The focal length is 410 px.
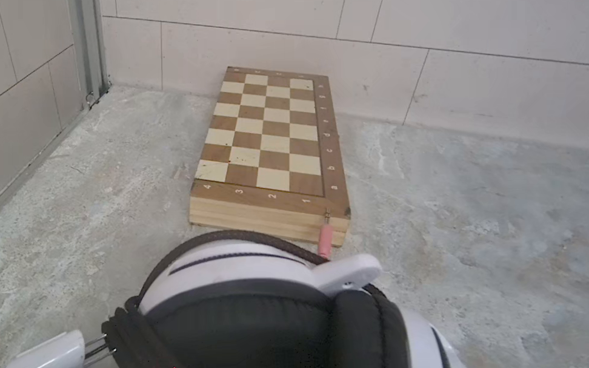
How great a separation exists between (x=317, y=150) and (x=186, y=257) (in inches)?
8.46

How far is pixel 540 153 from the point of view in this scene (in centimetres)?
49.8

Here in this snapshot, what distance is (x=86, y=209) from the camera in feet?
1.023

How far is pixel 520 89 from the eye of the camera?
0.523m

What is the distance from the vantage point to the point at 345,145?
0.453 meters

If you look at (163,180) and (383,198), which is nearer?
(163,180)

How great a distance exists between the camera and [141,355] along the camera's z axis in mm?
155

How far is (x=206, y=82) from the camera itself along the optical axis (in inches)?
20.67

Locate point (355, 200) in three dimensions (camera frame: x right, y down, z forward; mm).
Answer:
(48, 14, 386)

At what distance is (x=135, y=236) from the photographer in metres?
0.301

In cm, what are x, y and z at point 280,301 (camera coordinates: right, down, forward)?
(-0.7, 4.4, 16.9)

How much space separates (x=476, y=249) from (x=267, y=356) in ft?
0.806

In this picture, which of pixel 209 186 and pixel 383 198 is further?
pixel 383 198

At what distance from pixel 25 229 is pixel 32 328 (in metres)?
0.089

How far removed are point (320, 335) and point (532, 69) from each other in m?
0.441

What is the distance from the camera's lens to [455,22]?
48.5 centimetres

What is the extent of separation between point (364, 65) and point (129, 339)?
424 millimetres

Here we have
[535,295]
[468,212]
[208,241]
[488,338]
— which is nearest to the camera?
[208,241]

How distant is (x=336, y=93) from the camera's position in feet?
1.738

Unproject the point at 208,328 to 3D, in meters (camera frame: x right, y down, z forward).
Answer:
(-0.034, 0.053, 0.157)

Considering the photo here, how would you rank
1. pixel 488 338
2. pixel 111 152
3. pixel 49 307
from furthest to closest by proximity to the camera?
pixel 111 152 → pixel 488 338 → pixel 49 307

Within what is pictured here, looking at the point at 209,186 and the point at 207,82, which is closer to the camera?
the point at 209,186

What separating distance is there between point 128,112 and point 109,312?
0.256 meters
